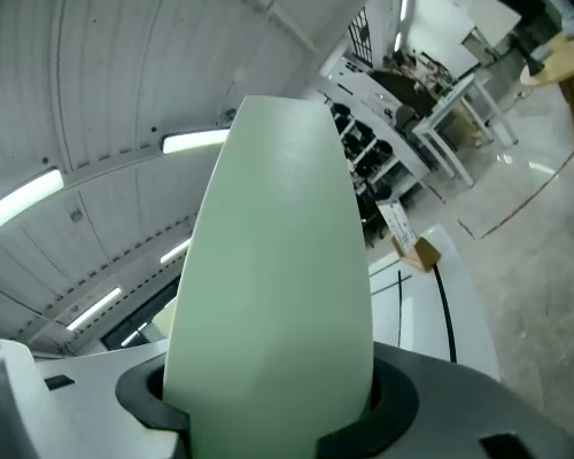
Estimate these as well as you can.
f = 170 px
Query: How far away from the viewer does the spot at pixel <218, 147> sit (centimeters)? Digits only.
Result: 285.6
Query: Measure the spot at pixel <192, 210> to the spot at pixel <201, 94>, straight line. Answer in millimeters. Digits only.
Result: 2568
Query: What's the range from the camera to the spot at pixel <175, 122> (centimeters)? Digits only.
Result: 173.5
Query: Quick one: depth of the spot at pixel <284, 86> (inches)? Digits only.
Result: 113.8
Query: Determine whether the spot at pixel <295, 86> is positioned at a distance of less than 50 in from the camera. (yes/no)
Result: no
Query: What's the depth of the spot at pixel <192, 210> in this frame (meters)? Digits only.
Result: 3.668
